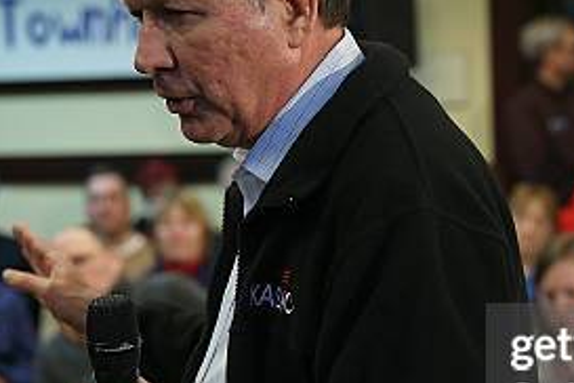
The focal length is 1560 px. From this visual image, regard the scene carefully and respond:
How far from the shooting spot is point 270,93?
1266mm

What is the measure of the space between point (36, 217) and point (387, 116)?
5.49 m

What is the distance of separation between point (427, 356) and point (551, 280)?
91.4 inches

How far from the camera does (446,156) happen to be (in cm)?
121

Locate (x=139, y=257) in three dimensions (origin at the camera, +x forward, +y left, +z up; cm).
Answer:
(518, 48, -22)

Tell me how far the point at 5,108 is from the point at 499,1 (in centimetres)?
216

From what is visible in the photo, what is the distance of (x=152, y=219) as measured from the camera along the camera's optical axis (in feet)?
18.7

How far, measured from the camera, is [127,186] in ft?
19.1

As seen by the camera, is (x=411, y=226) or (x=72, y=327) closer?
(x=411, y=226)

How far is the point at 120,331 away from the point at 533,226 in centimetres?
341

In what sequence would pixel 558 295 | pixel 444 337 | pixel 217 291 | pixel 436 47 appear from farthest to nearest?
pixel 436 47
pixel 558 295
pixel 217 291
pixel 444 337

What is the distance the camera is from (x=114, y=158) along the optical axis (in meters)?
6.41

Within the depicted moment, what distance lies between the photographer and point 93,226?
5.44 metres

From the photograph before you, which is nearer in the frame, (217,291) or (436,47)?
(217,291)

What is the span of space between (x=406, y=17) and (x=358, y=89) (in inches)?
175

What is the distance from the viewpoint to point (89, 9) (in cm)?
643

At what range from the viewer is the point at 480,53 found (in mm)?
5934

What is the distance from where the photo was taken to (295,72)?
127cm

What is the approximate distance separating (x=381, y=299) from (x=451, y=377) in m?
0.08

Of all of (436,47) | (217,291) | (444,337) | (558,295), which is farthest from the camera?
(436,47)

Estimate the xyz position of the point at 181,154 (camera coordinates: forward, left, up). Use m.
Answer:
(6.33, 0.42, 0.15)

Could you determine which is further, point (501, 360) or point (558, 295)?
point (558, 295)

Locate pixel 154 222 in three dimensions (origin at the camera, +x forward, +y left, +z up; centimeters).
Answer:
(535, 45, -10)
